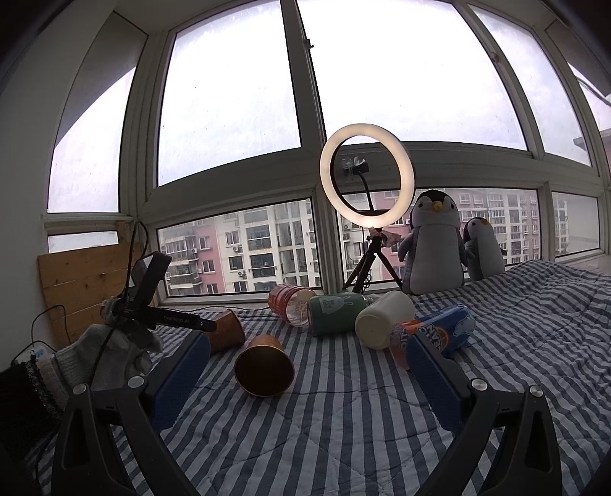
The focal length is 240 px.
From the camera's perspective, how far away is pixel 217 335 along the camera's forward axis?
387 mm

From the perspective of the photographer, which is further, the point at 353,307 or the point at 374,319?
the point at 353,307

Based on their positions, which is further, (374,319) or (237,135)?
(237,135)

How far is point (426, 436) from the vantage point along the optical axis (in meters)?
0.156

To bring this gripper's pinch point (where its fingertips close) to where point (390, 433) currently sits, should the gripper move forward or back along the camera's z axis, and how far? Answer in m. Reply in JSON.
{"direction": "forward", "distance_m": 0.045}

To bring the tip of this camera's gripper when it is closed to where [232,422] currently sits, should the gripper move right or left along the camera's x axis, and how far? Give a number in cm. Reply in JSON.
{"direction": "left", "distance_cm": 8.4}

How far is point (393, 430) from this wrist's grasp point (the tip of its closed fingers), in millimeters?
159

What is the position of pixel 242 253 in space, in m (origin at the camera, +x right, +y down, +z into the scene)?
(-0.218, -0.039, 0.795)

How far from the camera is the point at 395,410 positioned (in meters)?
0.206

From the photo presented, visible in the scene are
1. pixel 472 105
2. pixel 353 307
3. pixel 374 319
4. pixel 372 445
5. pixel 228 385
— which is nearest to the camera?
pixel 372 445

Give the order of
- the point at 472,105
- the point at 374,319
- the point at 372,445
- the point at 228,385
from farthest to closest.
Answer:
the point at 472,105 > the point at 374,319 > the point at 228,385 > the point at 372,445

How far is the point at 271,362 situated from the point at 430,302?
393 millimetres

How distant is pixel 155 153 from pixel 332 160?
0.725m

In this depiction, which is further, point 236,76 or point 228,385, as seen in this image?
point 236,76

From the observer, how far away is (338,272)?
706 mm

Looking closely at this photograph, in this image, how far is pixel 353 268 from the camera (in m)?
0.725

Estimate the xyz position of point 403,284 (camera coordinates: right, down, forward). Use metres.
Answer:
(0.276, 0.056, 0.627)

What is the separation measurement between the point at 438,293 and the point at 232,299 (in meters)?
0.642

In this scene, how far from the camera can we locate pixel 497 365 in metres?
0.216

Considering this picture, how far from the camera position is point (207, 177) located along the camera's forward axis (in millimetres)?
703

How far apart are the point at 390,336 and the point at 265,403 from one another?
7.74 inches

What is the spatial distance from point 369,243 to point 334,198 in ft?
0.534

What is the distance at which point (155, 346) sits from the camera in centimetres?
26.4

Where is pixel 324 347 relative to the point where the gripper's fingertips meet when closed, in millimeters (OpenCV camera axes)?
(30, 105, 257)

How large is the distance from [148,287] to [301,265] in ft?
1.786

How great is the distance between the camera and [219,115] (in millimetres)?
688

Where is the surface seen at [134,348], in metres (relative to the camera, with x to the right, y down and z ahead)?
(-0.230, 0.112, 0.241)
